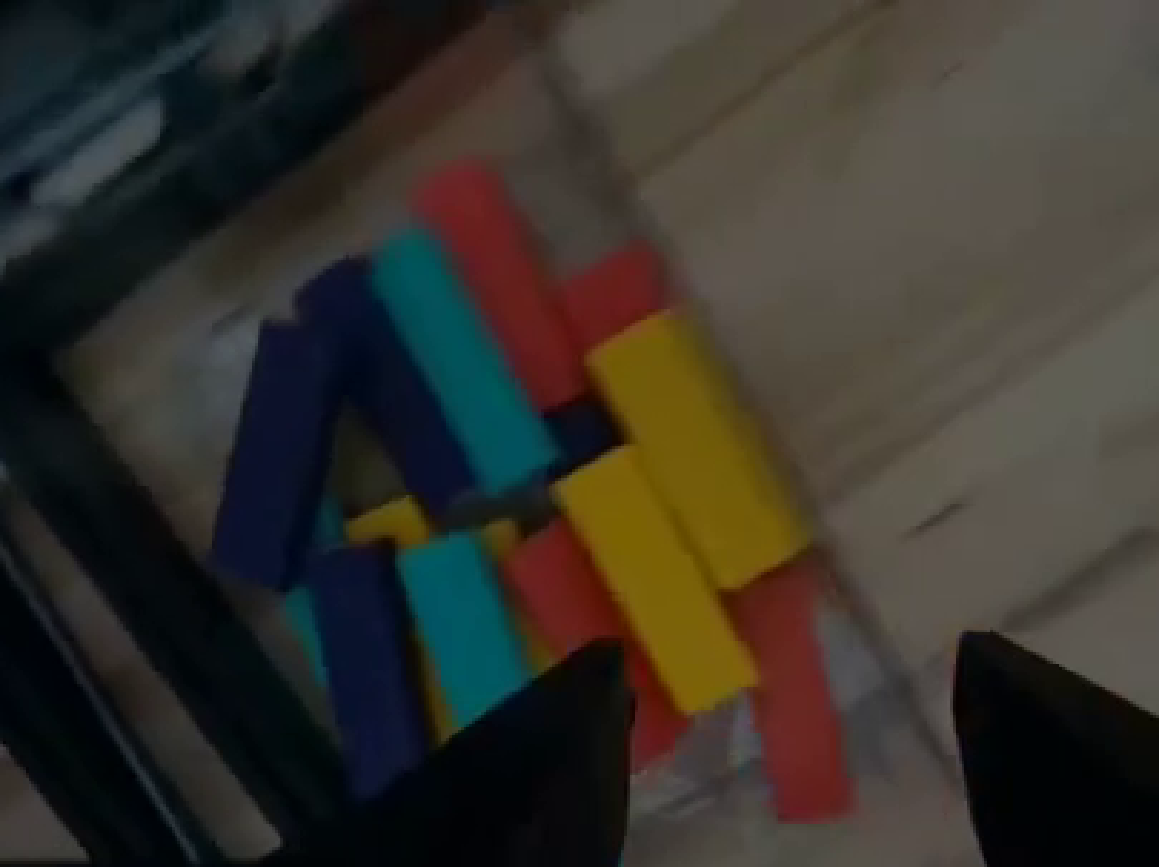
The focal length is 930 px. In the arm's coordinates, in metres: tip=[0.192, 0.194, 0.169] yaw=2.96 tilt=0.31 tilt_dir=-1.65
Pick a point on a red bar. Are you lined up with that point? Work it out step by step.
Red bar: at (776, 602)
Spot straight below the gripper: (780, 571)
Offset right in the picture ≈ -0.001 m
Offset up in the picture ≈ -0.010 m
Picture right, in the arm's axes = (cos(yaw), sin(yaw)) = (cos(2.96), sin(2.96)) = (-0.984, 0.181)
Picture up, in the arm's axes = (-sin(yaw), cos(yaw)) = (-0.181, -0.984)
Move = offset right × picture right + offset up × picture up = -0.001 × (-0.984, 0.181) + (-0.010) × (-0.181, -0.984) = (0.003, 0.010) m
New position = tip + move = (0.192, 0.194) + (0.003, 0.010) = (0.195, 0.204) m
Distance to move = √(0.003² + 0.010²) = 0.010 m
Lined up (within 0.02 m)? 0.010 < 0.02, so yes
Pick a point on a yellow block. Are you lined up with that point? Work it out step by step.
Yellow block: at (616, 513)
Spot straight below the gripper: (780, 571)
Offset right in the picture ≈ -0.046 m
Offset up in the picture ≈ 0.016 m
Picture right, in the arm's axes = (cos(yaw), sin(yaw)) = (cos(2.96), sin(2.96)) = (-0.984, 0.181)
Picture up, in the arm's axes = (-sin(yaw), cos(yaw)) = (-0.181, -0.984)
Move = offset right × picture right + offset up × picture up = -0.046 × (-0.984, 0.181) + 0.016 × (-0.181, -0.984) = (0.042, -0.024) m
New position = tip + move = (0.192, 0.194) + (0.042, -0.024) = (0.234, 0.170) m
Distance to move = √(0.042² + (-0.024)²) = 0.048 m
Lined up (within 0.02 m)? 0.048 ≥ 0.02, so no
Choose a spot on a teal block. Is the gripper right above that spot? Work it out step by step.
Teal block: at (444, 333)
Spot straight below the gripper: (780, 571)
Offset right in the picture ≈ -0.094 m
Offset up in the picture ≈ 0.067 m
Picture right, in the arm's axes = (cos(yaw), sin(yaw)) = (cos(2.96), sin(2.96)) = (-0.984, 0.181)
Picture up, in the arm's axes = (-sin(yaw), cos(yaw)) = (-0.181, -0.984)
Move = offset right × picture right + offset up × picture up = -0.094 × (-0.984, 0.181) + 0.067 × (-0.181, -0.984) = (0.080, -0.083) m
New position = tip + move = (0.192, 0.194) + (0.080, -0.083) = (0.272, 0.111) m
Distance to move = √(0.080² + (-0.083)²) = 0.115 m
Lined up (within 0.02 m)? 0.115 ≥ 0.02, so no
